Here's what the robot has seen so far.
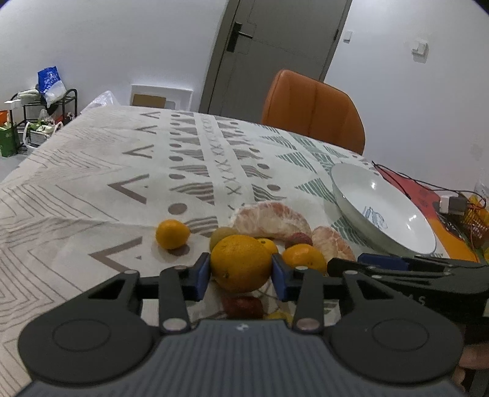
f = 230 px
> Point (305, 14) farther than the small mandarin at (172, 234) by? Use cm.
101.8 centimeters
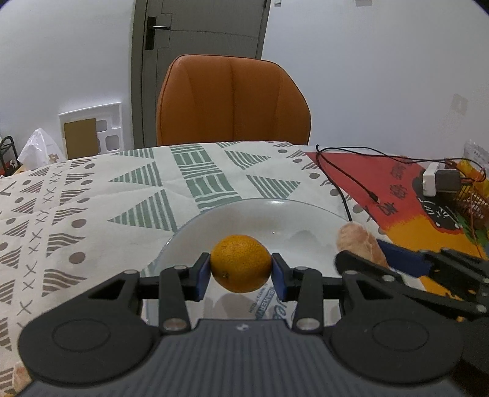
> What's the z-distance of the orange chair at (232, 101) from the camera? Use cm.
61.2 centimeters
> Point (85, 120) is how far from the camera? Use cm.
114.4 centimeters
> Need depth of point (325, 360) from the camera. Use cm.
4.4 centimeters
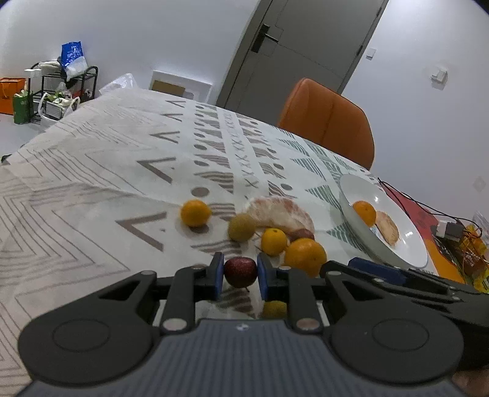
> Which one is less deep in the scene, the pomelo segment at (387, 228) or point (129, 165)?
point (129, 165)
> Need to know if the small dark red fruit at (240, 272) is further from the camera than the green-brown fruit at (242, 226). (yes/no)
no
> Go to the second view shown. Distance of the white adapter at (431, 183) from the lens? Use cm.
37.4 centimeters
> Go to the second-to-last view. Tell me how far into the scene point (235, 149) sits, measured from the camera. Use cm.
38.7 centimeters
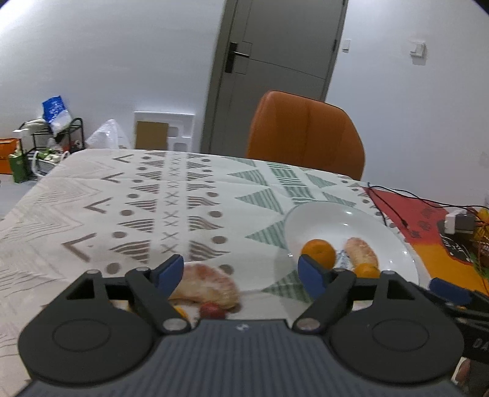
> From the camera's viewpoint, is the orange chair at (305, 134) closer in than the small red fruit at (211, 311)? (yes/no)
no
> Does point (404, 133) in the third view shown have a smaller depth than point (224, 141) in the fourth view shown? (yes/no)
yes
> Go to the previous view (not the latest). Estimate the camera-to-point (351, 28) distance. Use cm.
120.4 centimeters
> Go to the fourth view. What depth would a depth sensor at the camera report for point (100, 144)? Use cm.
129.9 centimeters
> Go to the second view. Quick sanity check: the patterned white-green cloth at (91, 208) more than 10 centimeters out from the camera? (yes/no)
yes
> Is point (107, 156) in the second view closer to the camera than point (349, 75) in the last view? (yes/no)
yes
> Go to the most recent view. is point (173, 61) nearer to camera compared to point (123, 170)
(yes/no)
no
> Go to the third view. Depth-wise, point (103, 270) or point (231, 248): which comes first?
point (103, 270)
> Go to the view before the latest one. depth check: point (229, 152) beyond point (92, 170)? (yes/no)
yes
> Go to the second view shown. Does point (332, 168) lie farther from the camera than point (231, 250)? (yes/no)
yes
